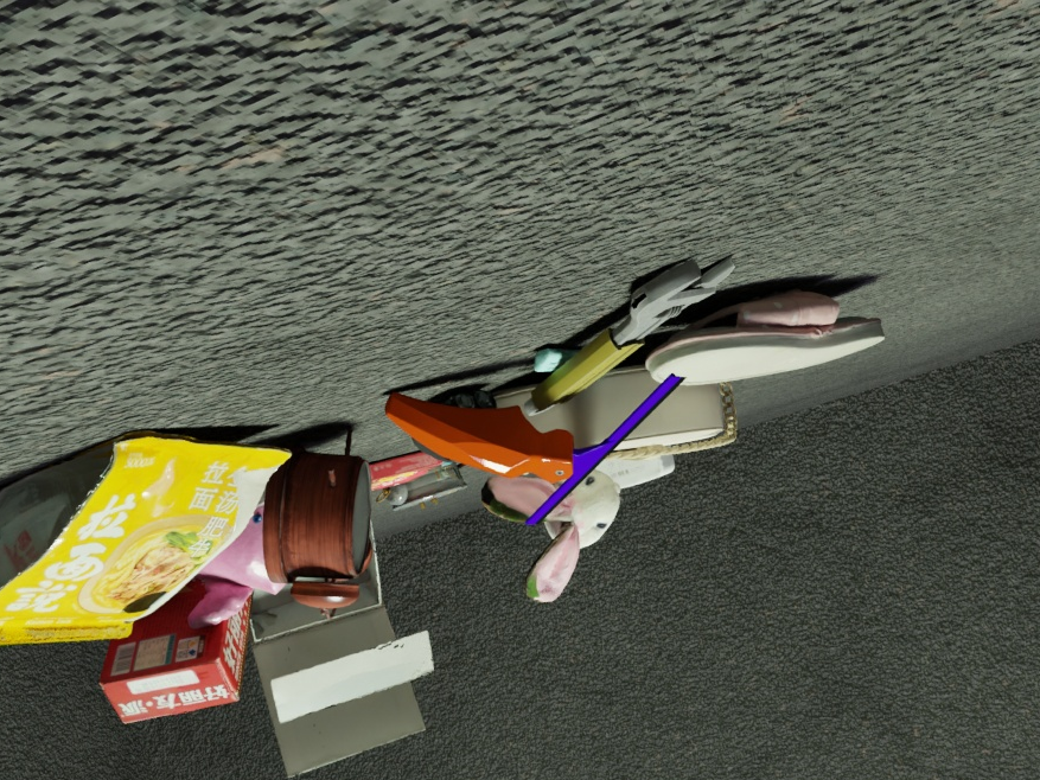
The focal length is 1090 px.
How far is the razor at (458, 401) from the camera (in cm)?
95.4
